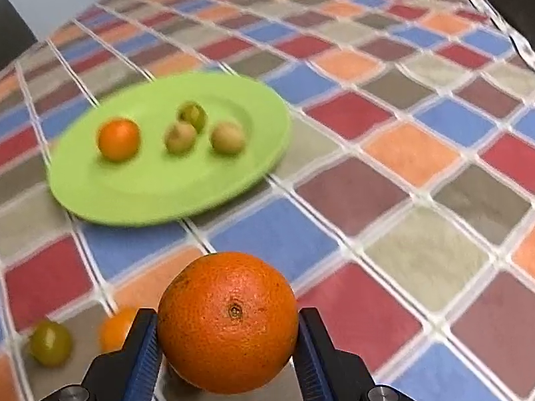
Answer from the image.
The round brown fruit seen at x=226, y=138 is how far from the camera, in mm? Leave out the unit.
329
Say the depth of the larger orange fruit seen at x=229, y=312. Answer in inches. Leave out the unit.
4.0
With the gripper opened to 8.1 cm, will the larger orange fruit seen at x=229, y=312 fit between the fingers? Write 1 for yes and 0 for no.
1
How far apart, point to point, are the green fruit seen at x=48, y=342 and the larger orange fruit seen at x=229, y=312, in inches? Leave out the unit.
6.5
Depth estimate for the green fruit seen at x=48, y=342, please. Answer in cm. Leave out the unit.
21.7
